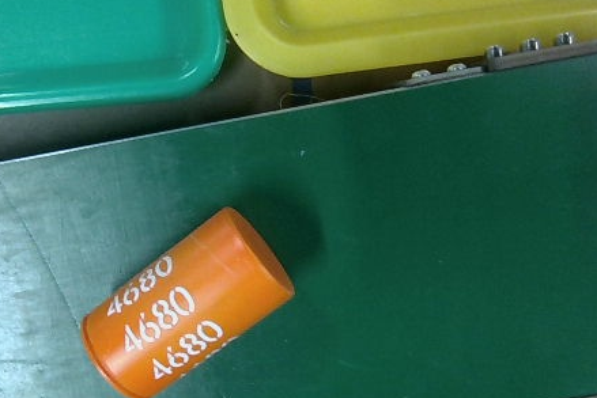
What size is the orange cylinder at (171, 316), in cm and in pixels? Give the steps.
True size ~ 8.5 cm
Endpoints: (101, 370), (267, 245)
Size in the image = sqrt((267 - 101)**2 + (370 - 245)**2) = 208 px
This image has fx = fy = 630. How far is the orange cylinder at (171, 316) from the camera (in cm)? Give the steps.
Depth = focal length * true size / size in the image = 630 * 8.5 / 208 = 25.7 cm
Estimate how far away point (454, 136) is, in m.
0.27
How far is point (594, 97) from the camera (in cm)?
25.9
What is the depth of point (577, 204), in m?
0.27
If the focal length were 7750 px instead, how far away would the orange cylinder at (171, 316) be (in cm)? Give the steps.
Depth = focal length * true size / size in the image = 7750 * 8.5 / 208 = 316.7 cm
